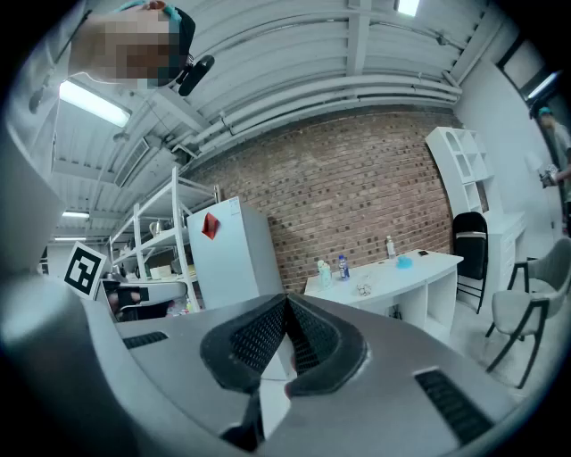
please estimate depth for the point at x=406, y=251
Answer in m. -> Roughly 1.10 meters.
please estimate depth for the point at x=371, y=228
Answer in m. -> Roughly 1.19 meters.
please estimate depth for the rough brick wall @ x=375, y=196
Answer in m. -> Roughly 1.18 meters.
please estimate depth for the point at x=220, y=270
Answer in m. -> Roughly 0.85 meters.
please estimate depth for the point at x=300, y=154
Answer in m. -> Roughly 1.36 meters.
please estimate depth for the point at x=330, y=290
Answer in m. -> Roughly 0.89 meters.
